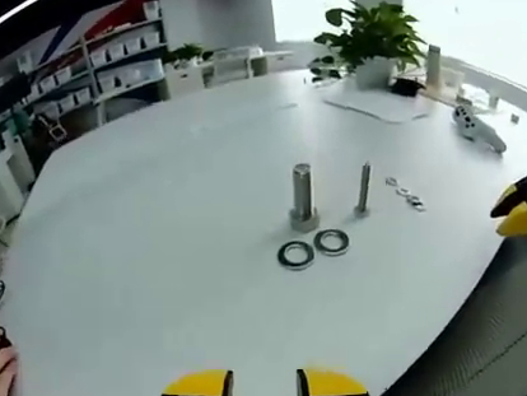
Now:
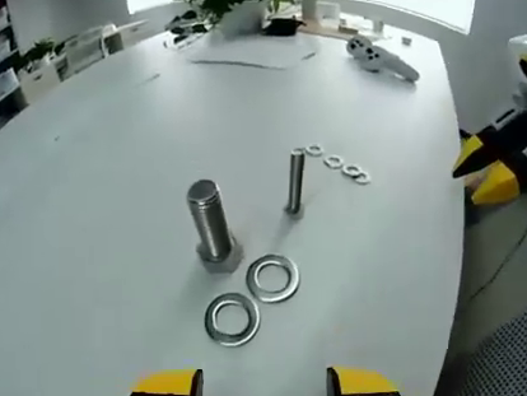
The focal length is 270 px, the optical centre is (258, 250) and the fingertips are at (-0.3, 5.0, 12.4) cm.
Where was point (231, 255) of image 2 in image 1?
[309, 220]
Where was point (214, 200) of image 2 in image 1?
[307, 176]
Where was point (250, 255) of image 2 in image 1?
[322, 226]
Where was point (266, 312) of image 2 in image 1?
[321, 258]
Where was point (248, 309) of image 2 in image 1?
[310, 253]
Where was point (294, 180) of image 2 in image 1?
[363, 185]
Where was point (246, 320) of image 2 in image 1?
[306, 257]
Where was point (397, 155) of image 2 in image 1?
[457, 200]
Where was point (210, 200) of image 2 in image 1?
[305, 174]
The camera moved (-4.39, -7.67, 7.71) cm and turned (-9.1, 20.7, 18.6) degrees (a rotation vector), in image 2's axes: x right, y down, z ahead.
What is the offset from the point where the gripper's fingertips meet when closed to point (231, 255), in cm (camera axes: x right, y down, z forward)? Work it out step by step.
Same point in image 1: (309, 220)
Lens distortion: small
With the camera's turn undone = (309, 220) rotated by (9.1, -20.7, -18.6) degrees = (192, 176)
Disparity in y = 176 - 255 = -79 px
Pixels from centre = 176 - 250 = -74 px
Depth = (focal length × move down - pixels from centre × move ahead) / disparity = (270 × (-7.67) - (-74) × 7.71) / (-79) = (-2070.9 - (-570.54)) / (-79) = -1500.36 / (-79) = 19.0 cm
Right of the camera = (x - centre x) × depth / focal length = (231 - 258) × 19.0 / 270 = -1.9 cm
Down from the camera = (y - centre y) × depth / focal length = (255 - 250) × 19.0 / 270 = 0.4 cm
From the fingertips = (right, down, depth) - fingertips = (-1.9, 0.4, 19.0) - (-0.3, 5.0, 12.4) = (-1.6, -4.6, 6.6) cm
If I closed now, would that point be between the fingertips? no
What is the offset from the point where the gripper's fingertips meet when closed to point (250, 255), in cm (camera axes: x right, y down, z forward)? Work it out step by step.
Same point in image 1: (322, 226)
Lens distortion: small
With the camera's turn undone = (322, 226) rotated by (9.1, -20.7, -18.6) degrees = (207, 179)
Disparity in y = 179 - 255 = -76 px
Pixels from centre = 179 - 250 = -71 px
Depth = (focal length × move down - pixels from centre × move ahead) / disparity = (270 × (-7.67) - (-71) × 7.71) / (-76) = (-2070.9 - (-547.41)) / (-76) = -1523.49 / (-76) = 20.0 cm
Right of the camera = (x - centre x) × depth / focal length = (250 - 258) × 20.0 / 270 = -0.6 cm
Down from the camera = (y - centre y) × depth / focal length = (255 - 250) × 20.0 / 270 = 0.4 cm
From the fingertips = (right, down, depth) - fingertips = (-0.6, 0.4, 20.0) - (-0.3, 5.0, 12.4) = (-0.3, -4.6, 7.6) cm
If I closed now, would that point be between the fingertips? no
